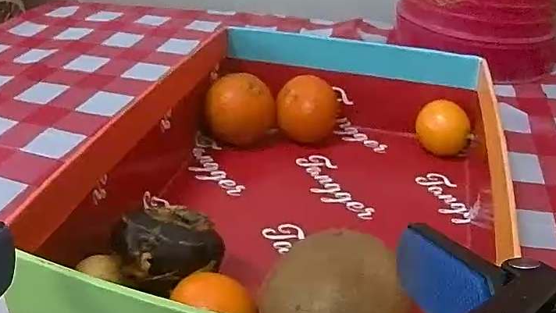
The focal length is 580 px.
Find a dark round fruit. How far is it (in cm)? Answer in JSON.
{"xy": [162, 247], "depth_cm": 20.8}
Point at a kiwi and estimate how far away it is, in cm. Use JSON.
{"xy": [335, 285], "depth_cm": 18.1}
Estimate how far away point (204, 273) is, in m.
0.201
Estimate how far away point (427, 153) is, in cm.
33.2
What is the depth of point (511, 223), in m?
0.179
